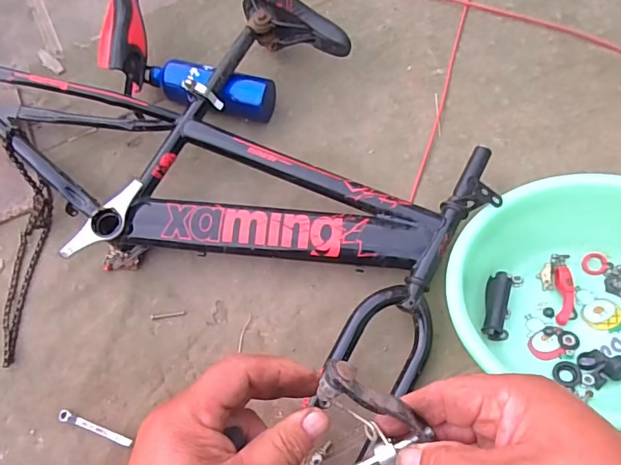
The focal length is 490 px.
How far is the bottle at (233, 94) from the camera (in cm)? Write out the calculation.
Edges: (146, 75), (275, 103)
True span ≈ 22.4 cm
Span in pixels = √((275 − 146)² + (103 − 75)²) = 132 px
Distance = focal length × true span ÷ span in pixels = 490 × 22.4 ÷ 132 = 83.2 cm
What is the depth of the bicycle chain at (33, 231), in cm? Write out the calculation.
Edges: (16, 128), (14, 361)
True span ≈ 36.8 cm
Span in pixels = √((16 − 14)² + (361 − 128)²) = 233 px
Distance = focal length × true span ÷ span in pixels = 490 × 36.8 ÷ 233 = 77.4 cm
